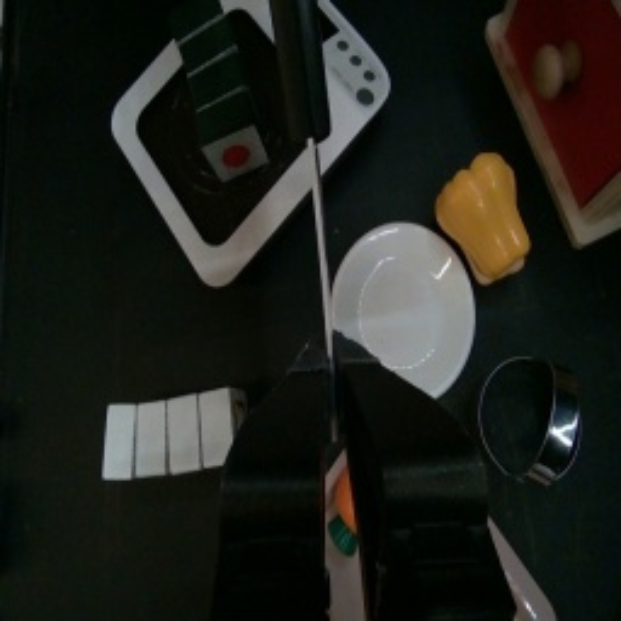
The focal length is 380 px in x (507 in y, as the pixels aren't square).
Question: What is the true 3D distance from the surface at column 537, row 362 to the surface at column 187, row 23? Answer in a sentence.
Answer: The distance separating the surface at column 537, row 362 and the surface at column 187, row 23 is roughly 28.3cm.

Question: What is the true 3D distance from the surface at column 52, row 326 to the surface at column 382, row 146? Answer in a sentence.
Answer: The distance separating the surface at column 52, row 326 and the surface at column 382, row 146 is roughly 29.2cm.

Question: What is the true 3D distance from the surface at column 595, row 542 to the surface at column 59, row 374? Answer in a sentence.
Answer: The distance separating the surface at column 595, row 542 and the surface at column 59, row 374 is roughly 38.8cm.

